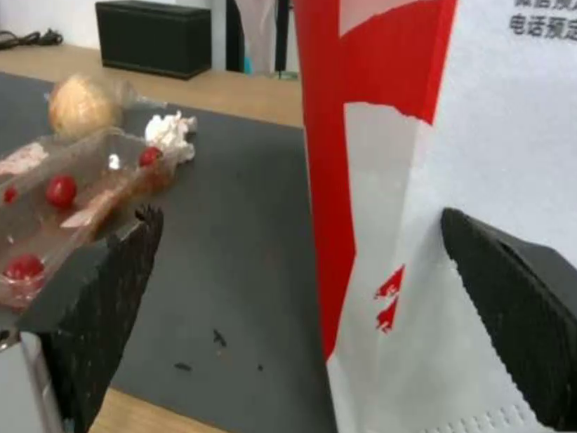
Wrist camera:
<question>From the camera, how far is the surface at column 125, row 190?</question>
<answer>~12.0 in</answer>
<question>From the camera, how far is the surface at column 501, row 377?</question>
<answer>~5.1 in</answer>
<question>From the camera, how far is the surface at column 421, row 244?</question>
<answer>~5.0 in</answer>
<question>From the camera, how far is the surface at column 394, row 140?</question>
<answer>~5.0 in</answer>
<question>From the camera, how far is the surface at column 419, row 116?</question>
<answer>~4.7 in</answer>
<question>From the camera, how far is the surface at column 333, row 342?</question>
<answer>~7.2 in</answer>
